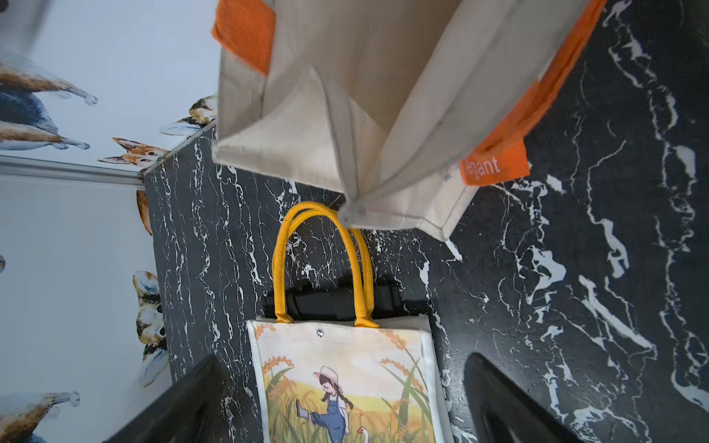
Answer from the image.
The surface at 498,424 from the surface at 587,368, distance? (Unit: cm) Just the number. -> 26.5
Taking depth into account, what's the distance between the surface at 383,384 and the surface at 84,348? (Unit: cm) Just the number. -> 73.2
Estimate the camera's range to the surface at 359,331. (Unit: cm) Just the number. -> 33.4
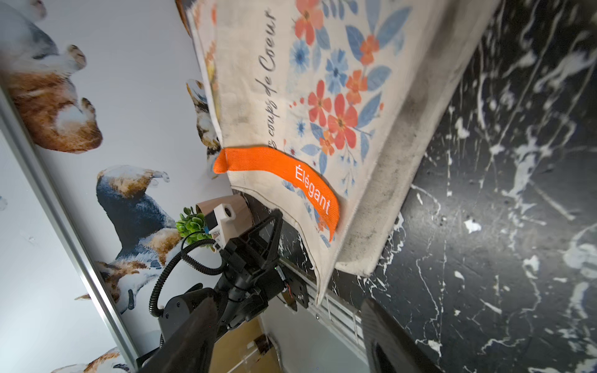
The surface at 79,177 from the surface at 181,29, distance? (Unit: cm) Just the number. -> 47.1
Taking depth into account, what's the distance between the surface at 296,350 and the surface at 170,134? (Unit: cm) Just the number. -> 73.8
Estimate the camera's range to the surface at 70,339. (Unit: cm) Just the number. -> 55.5
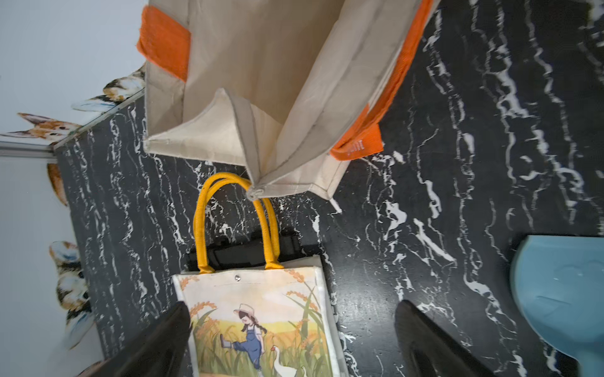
The surface at 129,354 from the surface at 82,229, distance? (Unit: cm) Just the number. -> 76.9
Taking depth into account, what's the distance between the surface at 494,272 and the surface at 345,177? (Unit: cm) Just the number. -> 23.4
Estimate the camera's range to the surface at 129,354. (Unit: cm) Just the number. -> 6.3
